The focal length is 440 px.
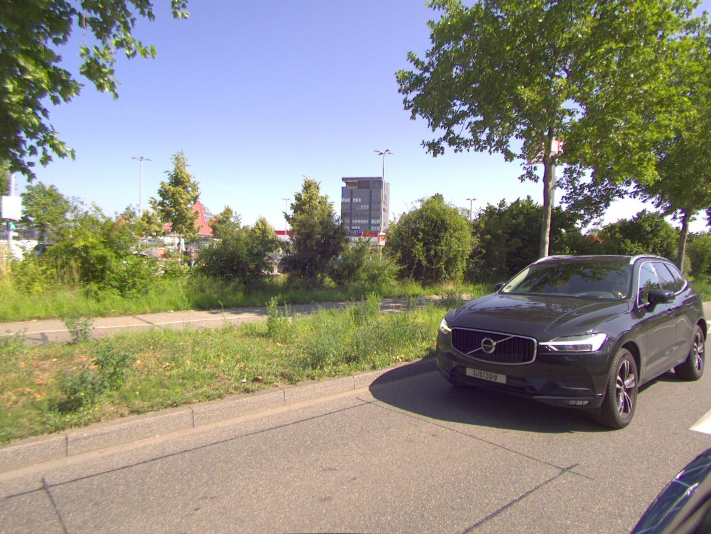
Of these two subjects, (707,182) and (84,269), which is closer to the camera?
(84,269)

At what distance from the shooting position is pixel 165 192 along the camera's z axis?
64.7 feet

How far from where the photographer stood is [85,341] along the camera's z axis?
21.8ft

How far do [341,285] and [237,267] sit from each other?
13.8 feet

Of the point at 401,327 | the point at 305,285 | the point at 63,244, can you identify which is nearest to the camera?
the point at 401,327

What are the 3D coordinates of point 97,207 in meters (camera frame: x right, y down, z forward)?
(-7.50, -1.67, 12.43)

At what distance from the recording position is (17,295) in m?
9.72

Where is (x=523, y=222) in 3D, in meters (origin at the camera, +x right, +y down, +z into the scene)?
(9.51, -2.46, 25.66)

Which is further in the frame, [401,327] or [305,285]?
[305,285]

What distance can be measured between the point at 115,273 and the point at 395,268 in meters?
10.8

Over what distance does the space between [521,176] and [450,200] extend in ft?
16.3

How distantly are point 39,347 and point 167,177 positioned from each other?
16.5 m

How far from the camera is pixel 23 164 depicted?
224 inches

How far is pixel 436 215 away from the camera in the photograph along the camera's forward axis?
20.1 metres

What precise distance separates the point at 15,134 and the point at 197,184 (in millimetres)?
15782

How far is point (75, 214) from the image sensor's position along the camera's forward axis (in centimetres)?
1145

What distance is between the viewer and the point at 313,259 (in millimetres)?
16732

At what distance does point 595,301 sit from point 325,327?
3.70 meters

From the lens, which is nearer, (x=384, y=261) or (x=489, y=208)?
(x=384, y=261)

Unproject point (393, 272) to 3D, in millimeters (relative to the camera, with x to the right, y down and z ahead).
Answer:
(1581, 221, 18923)

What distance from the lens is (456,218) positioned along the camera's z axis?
19486mm

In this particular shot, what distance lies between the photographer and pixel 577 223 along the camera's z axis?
1110 inches

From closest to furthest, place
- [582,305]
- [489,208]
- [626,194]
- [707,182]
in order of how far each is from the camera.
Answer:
[582,305] → [707,182] → [626,194] → [489,208]
